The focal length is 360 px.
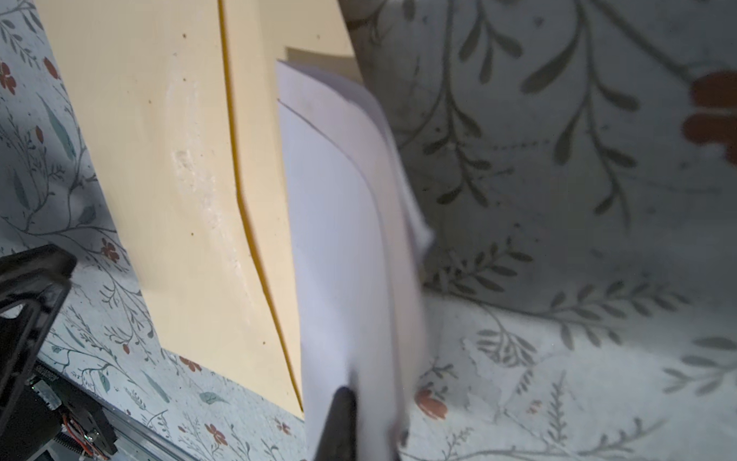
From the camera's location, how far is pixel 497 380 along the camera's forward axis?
11.7cm

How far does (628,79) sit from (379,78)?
0.170 ft

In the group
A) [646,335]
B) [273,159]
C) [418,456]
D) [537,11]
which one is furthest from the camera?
[418,456]

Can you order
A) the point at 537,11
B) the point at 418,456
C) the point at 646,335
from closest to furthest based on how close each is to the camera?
the point at 537,11, the point at 646,335, the point at 418,456

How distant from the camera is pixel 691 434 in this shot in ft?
0.32

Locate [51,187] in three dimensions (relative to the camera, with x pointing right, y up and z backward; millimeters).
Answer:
(-184, 24, -205)

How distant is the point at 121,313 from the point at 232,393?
9.4cm

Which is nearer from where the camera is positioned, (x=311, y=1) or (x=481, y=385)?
(x=311, y=1)

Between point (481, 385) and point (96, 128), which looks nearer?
point (481, 385)

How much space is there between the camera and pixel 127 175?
0.16 metres

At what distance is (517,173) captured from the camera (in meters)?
0.09

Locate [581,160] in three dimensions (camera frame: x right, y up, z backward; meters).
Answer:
(0.046, 0.014, -0.078)

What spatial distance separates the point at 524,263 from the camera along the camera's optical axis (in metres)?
0.10

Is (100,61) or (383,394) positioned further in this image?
(100,61)

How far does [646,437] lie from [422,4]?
0.12 metres

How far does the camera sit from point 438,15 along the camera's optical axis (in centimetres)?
7.7

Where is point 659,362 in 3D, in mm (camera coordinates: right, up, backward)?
(69, -29, -92)

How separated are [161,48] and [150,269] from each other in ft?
0.37

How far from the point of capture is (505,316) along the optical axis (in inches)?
4.15

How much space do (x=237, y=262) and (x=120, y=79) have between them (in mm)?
80

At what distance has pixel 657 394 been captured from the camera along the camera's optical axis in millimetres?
96

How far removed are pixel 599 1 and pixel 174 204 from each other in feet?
0.51

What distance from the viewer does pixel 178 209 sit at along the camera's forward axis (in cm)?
15.3
